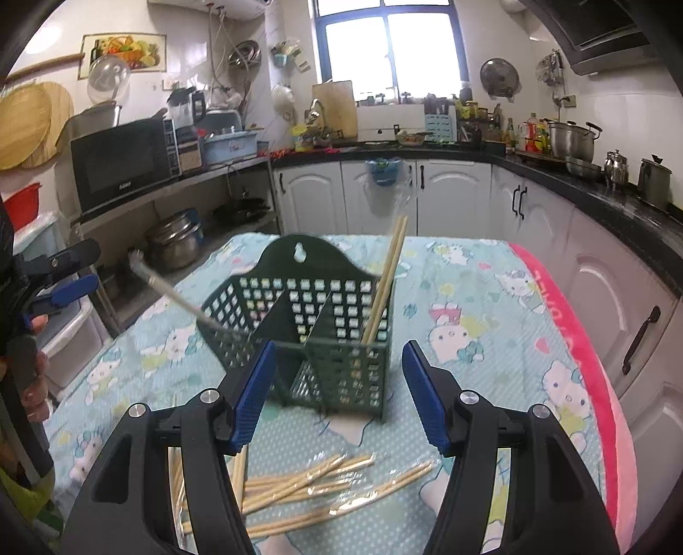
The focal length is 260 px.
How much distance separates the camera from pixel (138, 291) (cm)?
82.2 cm
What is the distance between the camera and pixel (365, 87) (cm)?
157.7 cm
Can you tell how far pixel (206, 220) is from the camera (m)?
1.424 m
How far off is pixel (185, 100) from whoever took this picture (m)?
0.808 m
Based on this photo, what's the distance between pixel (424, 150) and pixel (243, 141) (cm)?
96.5 cm
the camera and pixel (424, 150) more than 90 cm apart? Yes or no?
yes
